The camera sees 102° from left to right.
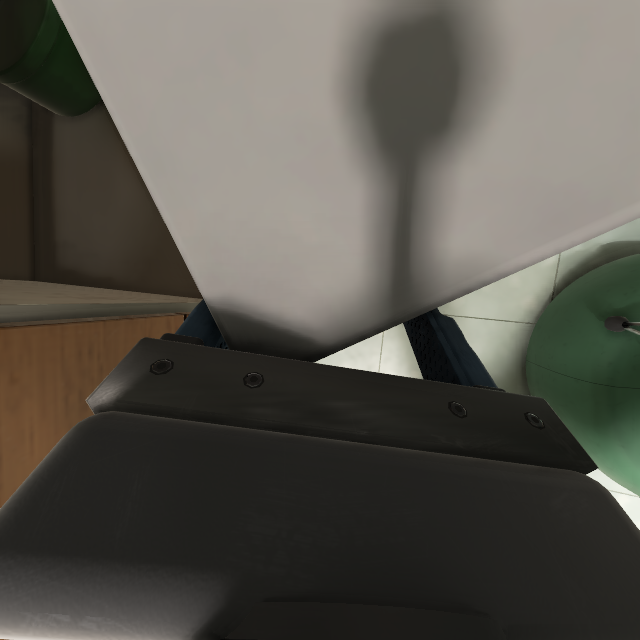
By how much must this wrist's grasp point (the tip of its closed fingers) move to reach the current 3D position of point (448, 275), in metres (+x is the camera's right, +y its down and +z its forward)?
(0.024, 0.009, -0.085)

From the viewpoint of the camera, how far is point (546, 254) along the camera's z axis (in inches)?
2.42

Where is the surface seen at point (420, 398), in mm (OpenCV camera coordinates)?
(25, 20, 64)

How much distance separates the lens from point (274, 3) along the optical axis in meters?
0.07

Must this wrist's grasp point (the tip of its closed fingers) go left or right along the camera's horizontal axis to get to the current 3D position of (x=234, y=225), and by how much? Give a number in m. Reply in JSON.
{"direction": "left", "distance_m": 0.034}

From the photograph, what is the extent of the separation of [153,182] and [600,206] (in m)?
0.12

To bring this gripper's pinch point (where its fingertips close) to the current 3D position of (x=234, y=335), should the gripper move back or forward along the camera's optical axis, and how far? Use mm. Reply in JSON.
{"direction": "back", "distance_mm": 72}

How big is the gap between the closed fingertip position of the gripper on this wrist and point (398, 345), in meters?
0.64

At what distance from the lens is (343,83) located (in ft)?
0.21

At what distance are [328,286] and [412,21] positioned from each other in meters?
0.07

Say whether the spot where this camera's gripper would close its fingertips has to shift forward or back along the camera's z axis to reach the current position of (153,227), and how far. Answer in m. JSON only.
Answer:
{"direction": "forward", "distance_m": 0.252}

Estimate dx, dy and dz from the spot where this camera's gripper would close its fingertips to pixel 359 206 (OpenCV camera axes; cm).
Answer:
(0.2, -1.0, -8.3)

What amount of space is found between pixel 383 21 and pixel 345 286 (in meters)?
0.06

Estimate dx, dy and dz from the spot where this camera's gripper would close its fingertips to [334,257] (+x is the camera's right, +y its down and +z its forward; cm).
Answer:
(-0.5, 0.3, -8.0)

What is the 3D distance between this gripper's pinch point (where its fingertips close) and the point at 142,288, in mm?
400

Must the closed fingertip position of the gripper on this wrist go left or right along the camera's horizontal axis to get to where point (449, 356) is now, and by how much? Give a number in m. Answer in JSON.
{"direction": "right", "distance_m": 0.042}

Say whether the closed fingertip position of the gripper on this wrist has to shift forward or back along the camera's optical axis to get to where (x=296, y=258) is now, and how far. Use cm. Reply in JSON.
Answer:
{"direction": "back", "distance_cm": 7.8}

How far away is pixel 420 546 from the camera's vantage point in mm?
40

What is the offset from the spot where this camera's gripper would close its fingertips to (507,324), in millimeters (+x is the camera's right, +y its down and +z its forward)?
(485, 32, 524)

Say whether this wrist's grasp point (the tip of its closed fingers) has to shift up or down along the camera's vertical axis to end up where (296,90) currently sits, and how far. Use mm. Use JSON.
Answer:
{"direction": "up", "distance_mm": 40}
